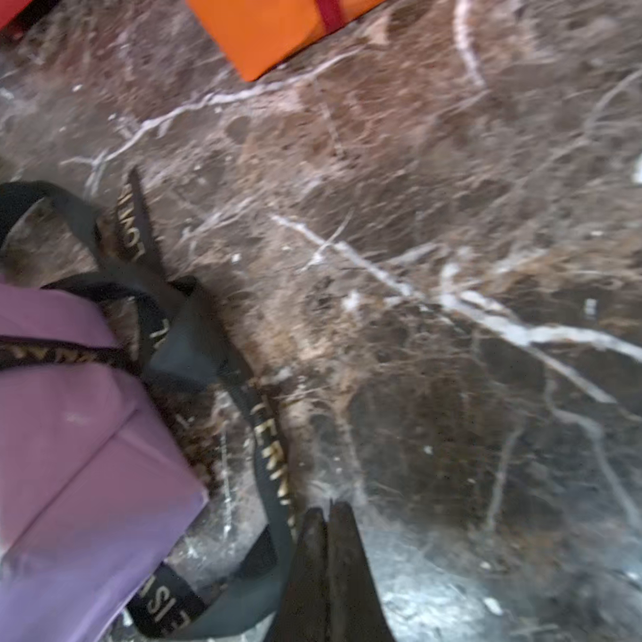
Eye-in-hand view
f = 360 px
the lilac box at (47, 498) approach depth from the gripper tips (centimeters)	1.4
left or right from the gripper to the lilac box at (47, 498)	left
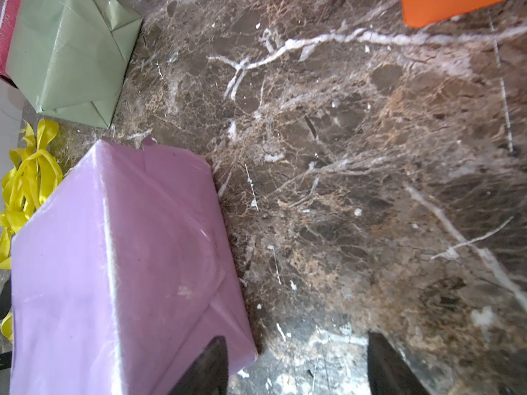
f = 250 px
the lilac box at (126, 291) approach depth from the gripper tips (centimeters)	2.2
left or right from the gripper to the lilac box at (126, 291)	left
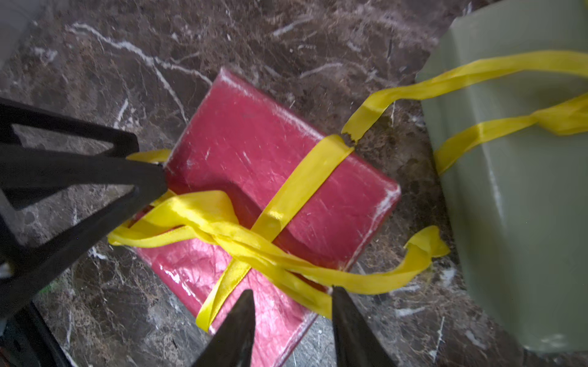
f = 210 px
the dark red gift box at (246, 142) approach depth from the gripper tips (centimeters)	5.9
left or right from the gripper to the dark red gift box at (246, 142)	left
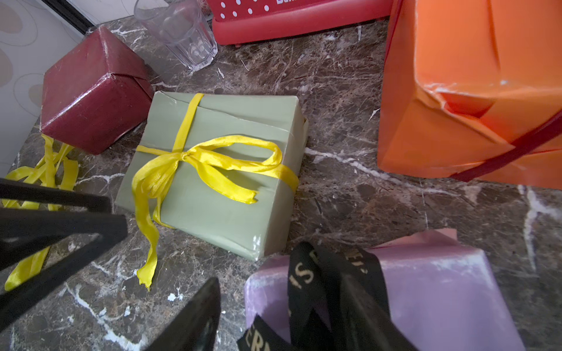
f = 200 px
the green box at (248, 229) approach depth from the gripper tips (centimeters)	5.6
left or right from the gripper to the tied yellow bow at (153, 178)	left
